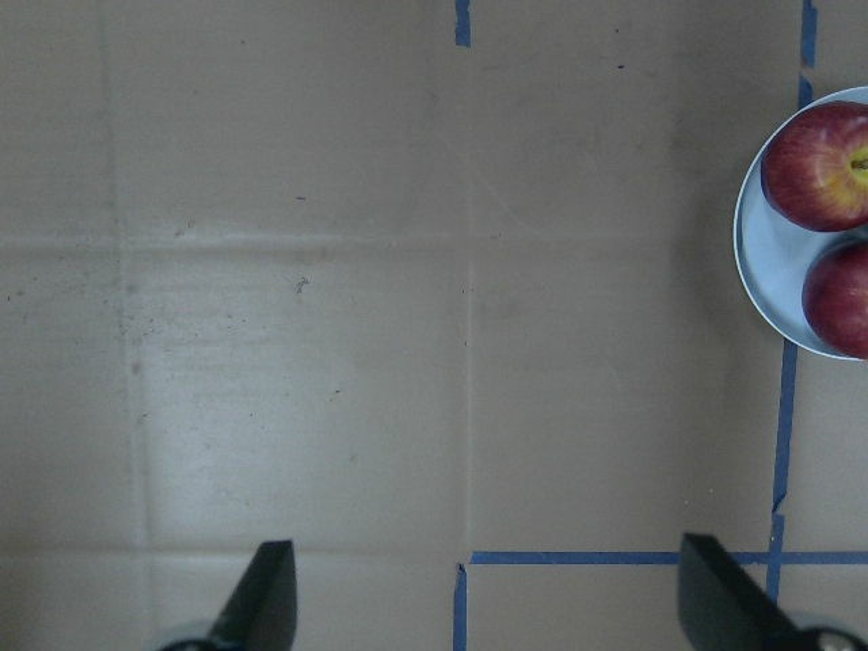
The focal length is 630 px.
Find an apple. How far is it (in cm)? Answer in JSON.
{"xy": [815, 162], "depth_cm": 36.5}
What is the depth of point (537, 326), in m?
0.452
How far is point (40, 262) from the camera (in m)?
0.454
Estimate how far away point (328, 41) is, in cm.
42.9
